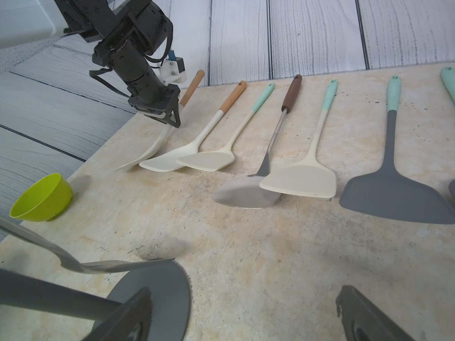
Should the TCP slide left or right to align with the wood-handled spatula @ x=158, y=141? left
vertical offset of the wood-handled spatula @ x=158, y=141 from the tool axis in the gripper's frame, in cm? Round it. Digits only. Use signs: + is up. -4
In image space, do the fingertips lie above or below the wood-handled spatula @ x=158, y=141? below
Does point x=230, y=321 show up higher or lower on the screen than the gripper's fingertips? lower
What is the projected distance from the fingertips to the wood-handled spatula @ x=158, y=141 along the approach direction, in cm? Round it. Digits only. 39
